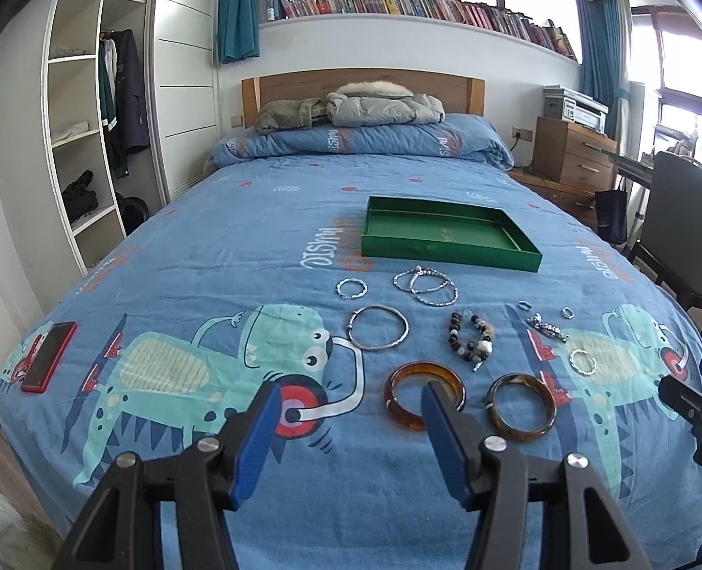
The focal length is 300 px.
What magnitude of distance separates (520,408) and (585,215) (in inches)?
81.79

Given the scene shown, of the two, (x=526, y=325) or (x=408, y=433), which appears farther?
(x=526, y=325)

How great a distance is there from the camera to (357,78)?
1560 millimetres

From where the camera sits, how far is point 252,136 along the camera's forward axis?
1.348 meters

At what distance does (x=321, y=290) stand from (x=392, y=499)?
27.2 centimetres

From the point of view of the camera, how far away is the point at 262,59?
1.520m

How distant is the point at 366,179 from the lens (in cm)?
90.9

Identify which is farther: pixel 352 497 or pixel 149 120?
pixel 149 120

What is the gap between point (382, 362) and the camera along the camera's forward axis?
297 mm

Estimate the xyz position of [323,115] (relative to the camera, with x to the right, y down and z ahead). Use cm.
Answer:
(-13.9, -86.7, 133.3)

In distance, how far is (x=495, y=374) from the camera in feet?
0.893

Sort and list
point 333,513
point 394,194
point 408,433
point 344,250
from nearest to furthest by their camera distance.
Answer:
point 333,513 → point 408,433 → point 344,250 → point 394,194

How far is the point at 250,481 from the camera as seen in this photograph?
0.068 m

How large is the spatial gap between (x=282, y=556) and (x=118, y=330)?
1.253 feet

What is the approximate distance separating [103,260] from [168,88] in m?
1.201

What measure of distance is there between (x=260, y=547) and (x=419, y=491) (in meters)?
0.135

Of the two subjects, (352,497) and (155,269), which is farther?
(155,269)

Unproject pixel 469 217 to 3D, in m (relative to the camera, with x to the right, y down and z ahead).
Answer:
(0.262, -0.154, 0.614)

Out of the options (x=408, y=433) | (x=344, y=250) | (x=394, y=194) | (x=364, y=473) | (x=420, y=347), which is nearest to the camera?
(x=364, y=473)

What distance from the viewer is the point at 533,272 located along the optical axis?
431mm

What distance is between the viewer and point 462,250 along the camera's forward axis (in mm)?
432

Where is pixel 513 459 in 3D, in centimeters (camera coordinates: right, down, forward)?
(4.4, 4.6, 6.1)

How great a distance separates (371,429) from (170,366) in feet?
0.780
